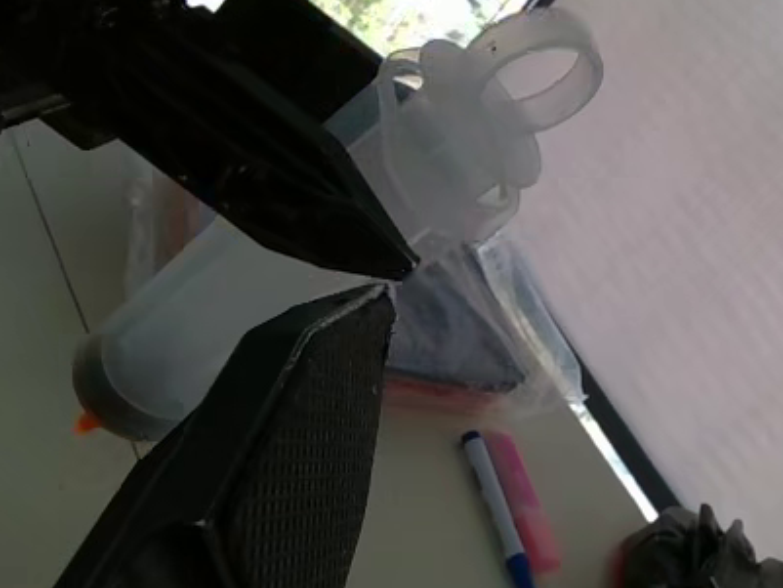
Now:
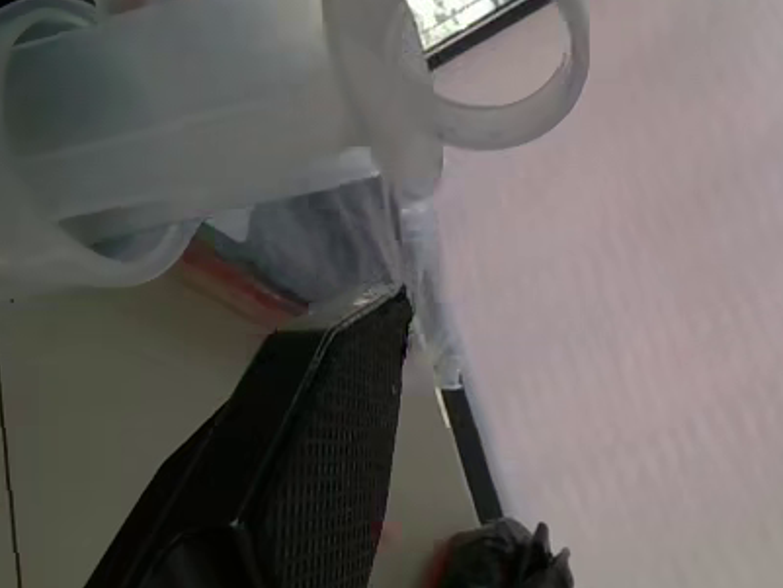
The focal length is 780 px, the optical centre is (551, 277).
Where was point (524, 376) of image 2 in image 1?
[652, 359]
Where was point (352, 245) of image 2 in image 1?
[437, 303]
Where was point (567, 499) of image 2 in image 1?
[726, 466]
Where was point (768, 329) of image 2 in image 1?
out of view
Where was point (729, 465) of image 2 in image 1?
out of view
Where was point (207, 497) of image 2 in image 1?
on the gripper
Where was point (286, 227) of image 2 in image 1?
hidden
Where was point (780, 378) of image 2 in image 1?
out of view
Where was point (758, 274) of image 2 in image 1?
out of view
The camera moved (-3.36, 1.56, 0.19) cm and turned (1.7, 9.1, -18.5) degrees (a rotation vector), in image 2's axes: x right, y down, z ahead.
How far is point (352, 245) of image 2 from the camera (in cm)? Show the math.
In image 1: (437, 303)
Lens distortion: small
Without the rotation = (437, 303) rotated by (-1.7, -9.1, 18.5) degrees = (302, 268)
Disparity in x = 302 - 352 = -50 px
Pixels from centre = 302 - 551 = -249 px
Depth = (focal length · move right - pixels from centre · move ahead) / disparity = (780 · (-3.36) - (-249) · 0.19) / (-50) = (-2620.8 - (-47.31)) / (-50) = -2573.49 / (-50) = 51.5 cm
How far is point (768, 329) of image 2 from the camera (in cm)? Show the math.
In image 1: out of view, so can't triangulate
Depth ≈ 77.6 cm
